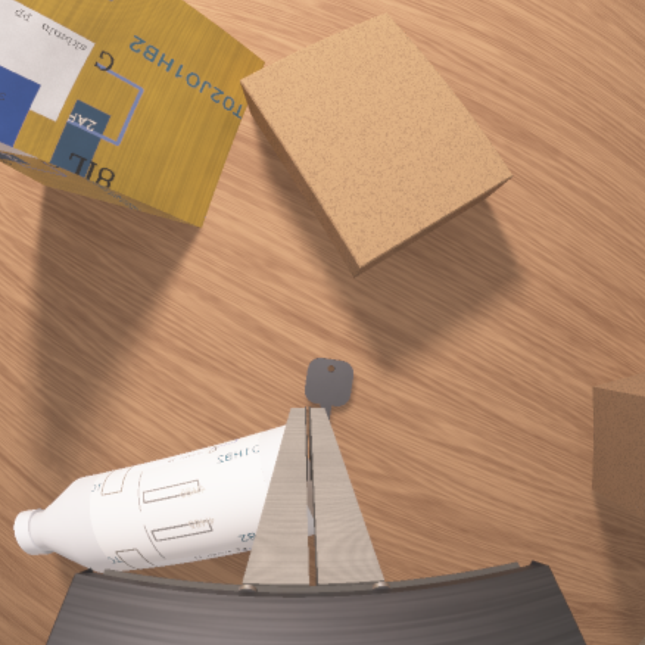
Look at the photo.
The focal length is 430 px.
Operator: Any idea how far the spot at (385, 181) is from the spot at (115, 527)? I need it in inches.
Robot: 8.6 inches
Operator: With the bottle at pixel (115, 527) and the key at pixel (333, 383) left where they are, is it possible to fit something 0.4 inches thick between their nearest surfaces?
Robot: no
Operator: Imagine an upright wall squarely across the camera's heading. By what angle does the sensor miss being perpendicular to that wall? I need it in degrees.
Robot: 1°
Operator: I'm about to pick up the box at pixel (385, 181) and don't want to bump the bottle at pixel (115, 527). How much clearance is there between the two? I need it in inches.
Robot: 3.3 inches
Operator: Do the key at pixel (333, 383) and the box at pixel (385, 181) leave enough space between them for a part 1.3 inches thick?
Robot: yes
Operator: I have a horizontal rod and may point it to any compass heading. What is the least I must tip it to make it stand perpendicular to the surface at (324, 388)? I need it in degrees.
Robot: 90°
